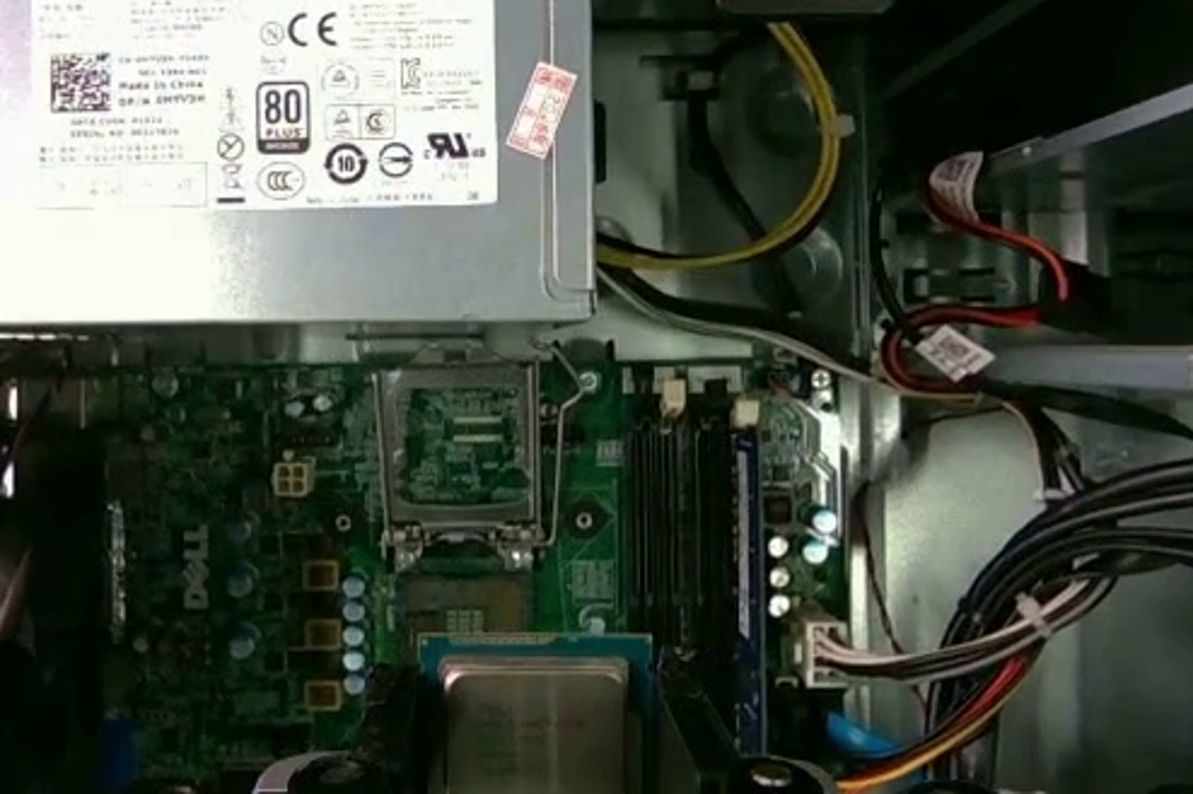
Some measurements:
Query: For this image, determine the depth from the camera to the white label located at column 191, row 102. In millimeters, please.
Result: 159mm
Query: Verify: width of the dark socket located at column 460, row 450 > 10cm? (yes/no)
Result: no
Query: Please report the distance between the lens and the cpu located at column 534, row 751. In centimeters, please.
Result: 14.9cm
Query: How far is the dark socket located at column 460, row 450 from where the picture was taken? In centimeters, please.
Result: 29.7cm
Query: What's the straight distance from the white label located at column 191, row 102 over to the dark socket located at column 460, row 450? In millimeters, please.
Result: 163mm
